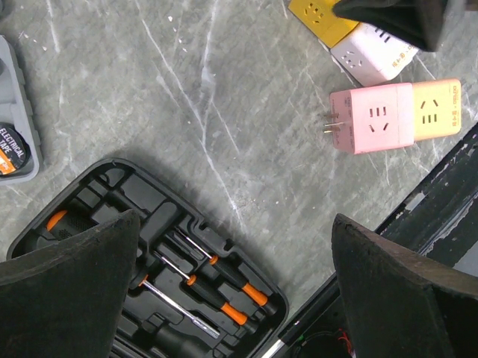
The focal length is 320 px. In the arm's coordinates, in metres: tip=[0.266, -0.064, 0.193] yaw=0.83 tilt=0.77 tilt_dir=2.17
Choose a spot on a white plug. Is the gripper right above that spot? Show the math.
White plug: pixel (373, 55)
Spot straight below the gripper: (202, 173)
Error right in the picture ≈ 0.148 m
Error up in the picture ≈ 0.111 m
Picture right, in the arm's axes = (cos(yaw), sin(yaw)) = (cos(0.83), sin(0.83)) = (0.675, 0.738)
Picture up, in the arm's axes = (-sin(yaw), cos(yaw)) = (-0.738, 0.675)
Move = error right × picture right + error up × picture up = 0.148 × (0.675, 0.738) + 0.111 × (-0.738, 0.675) = (0.018, 0.184) m
Target = tip + move = (0.266, -0.064) + (0.018, 0.184) = (0.284, 0.120) m
Length of the move = √(0.018² + 0.184²) = 0.185 m
Lined up (within 0.02 m)? 0.185 ≥ 0.02, so no
